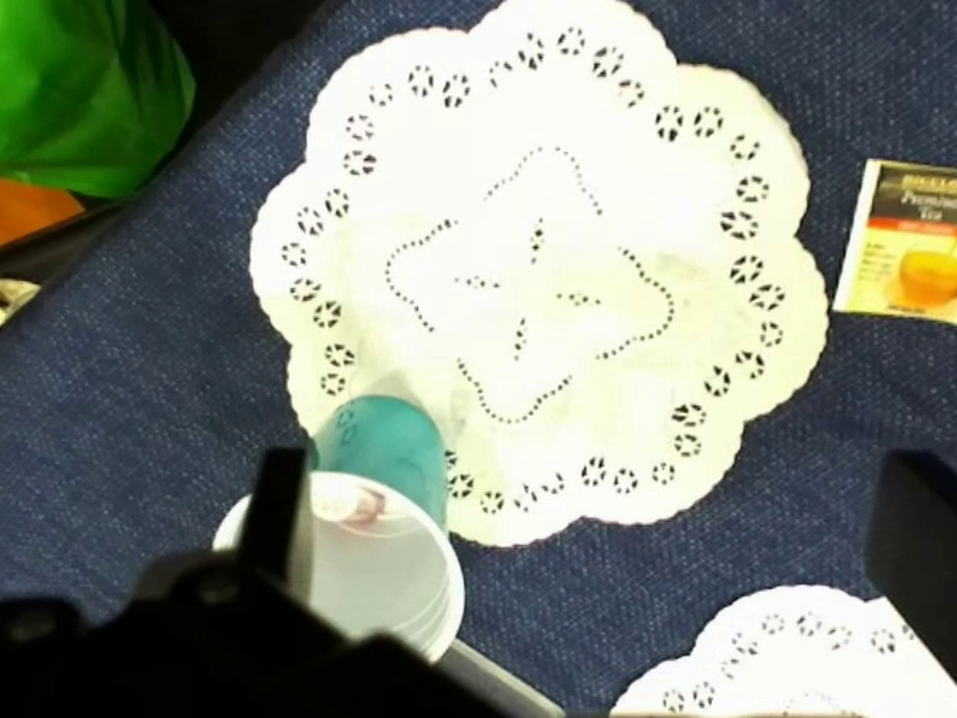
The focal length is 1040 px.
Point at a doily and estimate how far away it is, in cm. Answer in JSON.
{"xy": [532, 263], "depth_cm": 46.1}
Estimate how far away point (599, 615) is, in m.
0.516
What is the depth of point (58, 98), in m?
0.981
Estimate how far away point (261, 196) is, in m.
0.465
